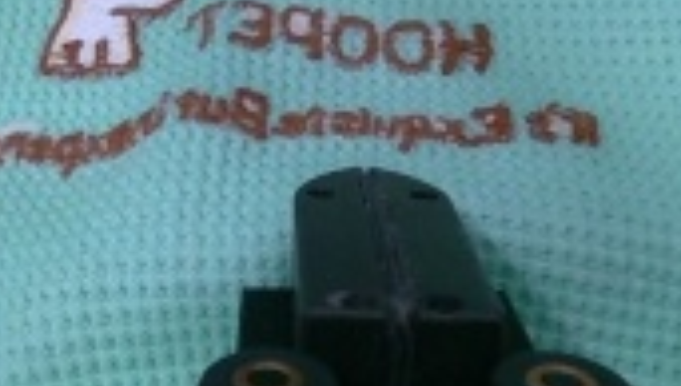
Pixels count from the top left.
Checking: how far is the point at (372, 1) from my camera right now? ~10.9 cm
How far are the point at (77, 189) and the point at (45, 5) from each other? ~3.0 cm
depth from camera for the point at (201, 185) ~9.4 cm
From this vantage point, how far off is the point at (201, 161)? ~9.6 cm
Report the point-to-point distance between the point at (201, 185) and the point at (161, 196). ~0.5 cm
What's the camera's distance to the point at (65, 65)? ~10.5 cm
depth of the point at (77, 189) ~9.5 cm
How far does the camera sit from the point at (45, 5)? ~11.1 cm
